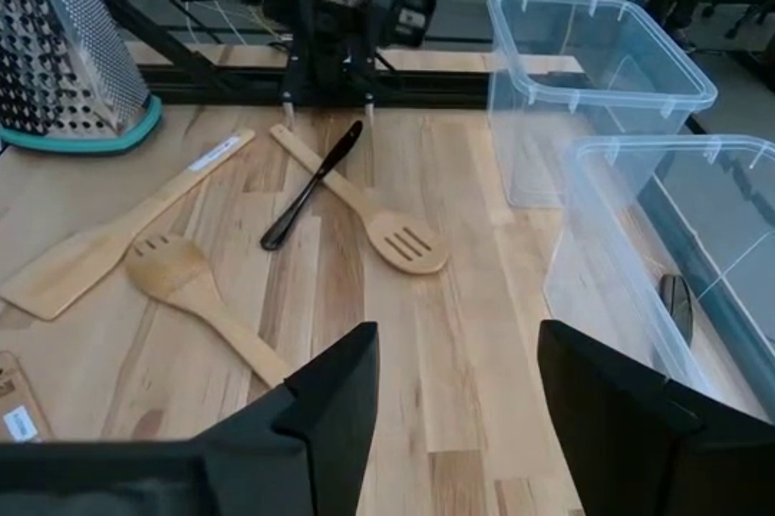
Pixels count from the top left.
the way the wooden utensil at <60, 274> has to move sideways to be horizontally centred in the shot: right.
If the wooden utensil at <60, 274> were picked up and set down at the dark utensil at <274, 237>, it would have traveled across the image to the right.
